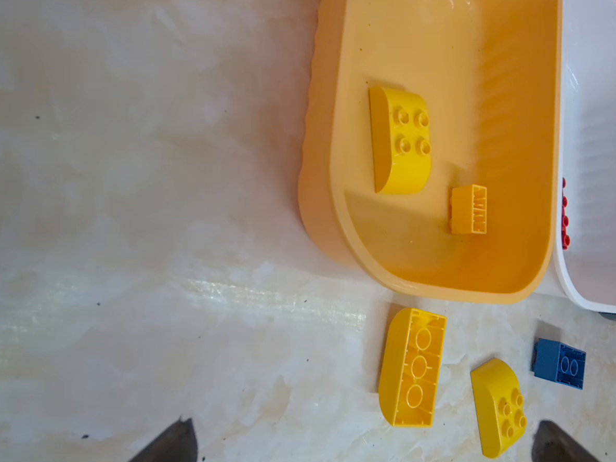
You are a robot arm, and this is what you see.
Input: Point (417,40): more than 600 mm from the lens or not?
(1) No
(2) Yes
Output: (1) No
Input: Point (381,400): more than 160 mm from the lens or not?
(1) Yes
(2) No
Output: (1) Yes
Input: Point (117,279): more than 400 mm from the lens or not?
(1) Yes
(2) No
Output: (2) No
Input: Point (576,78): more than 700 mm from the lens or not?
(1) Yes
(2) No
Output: (2) No
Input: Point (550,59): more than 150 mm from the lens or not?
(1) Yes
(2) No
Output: (1) Yes
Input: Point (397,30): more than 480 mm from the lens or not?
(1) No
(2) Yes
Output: (1) No
